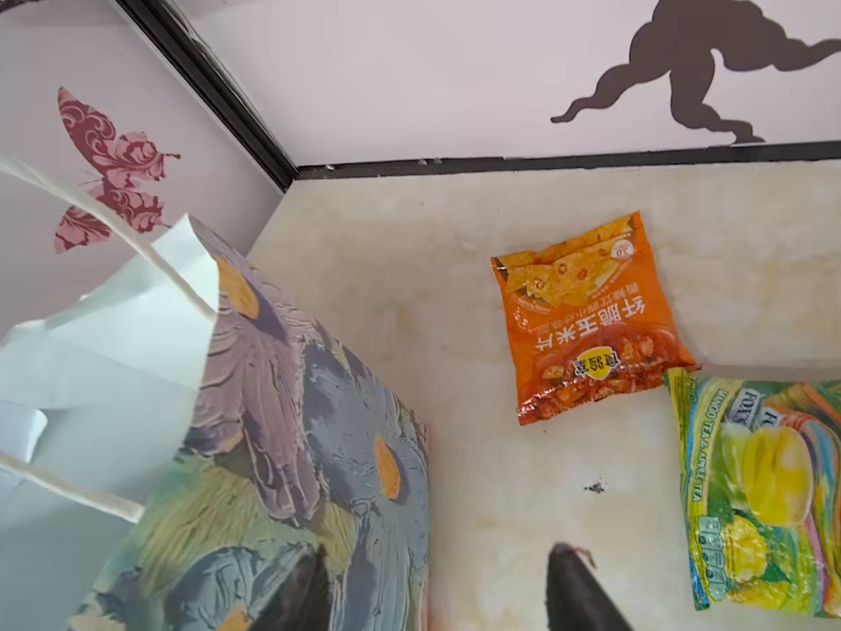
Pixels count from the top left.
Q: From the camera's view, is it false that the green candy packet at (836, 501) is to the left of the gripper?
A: yes
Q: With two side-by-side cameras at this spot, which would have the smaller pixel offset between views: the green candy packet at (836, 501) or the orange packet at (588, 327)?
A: the orange packet
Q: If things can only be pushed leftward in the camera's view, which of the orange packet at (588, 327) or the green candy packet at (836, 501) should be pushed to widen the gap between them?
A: the orange packet
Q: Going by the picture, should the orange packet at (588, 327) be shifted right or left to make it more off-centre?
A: right
